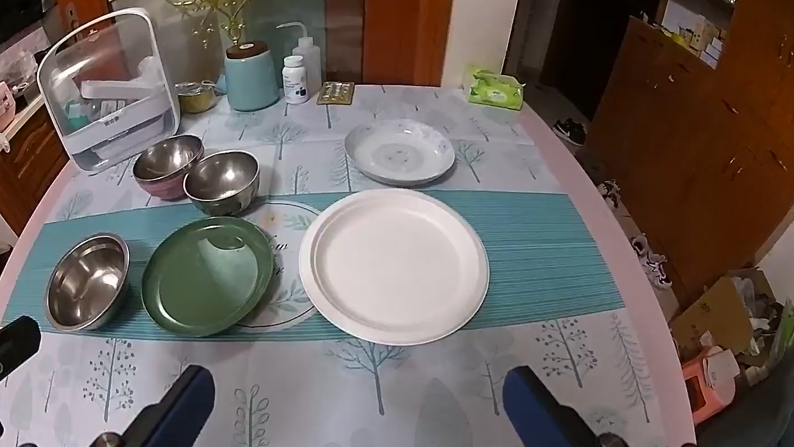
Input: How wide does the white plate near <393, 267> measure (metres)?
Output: 0.225 m wide.
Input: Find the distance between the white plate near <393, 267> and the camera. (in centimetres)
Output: Somewhere near 41.0 cm.
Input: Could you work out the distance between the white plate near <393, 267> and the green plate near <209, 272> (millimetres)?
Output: Estimated: 228 mm.
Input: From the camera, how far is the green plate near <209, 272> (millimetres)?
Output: 400 mm or so.
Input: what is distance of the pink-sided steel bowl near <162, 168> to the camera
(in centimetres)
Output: It's 47.1 cm away.
